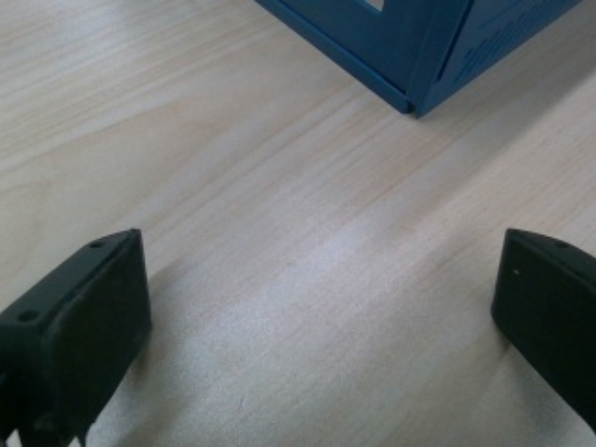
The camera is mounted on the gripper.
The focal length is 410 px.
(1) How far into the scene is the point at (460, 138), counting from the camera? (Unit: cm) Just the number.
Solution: 13.1
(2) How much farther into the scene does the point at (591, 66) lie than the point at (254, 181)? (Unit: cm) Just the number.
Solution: 2.7
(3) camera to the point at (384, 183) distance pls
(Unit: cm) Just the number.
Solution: 12.3
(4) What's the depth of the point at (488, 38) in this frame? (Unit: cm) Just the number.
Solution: 12.6
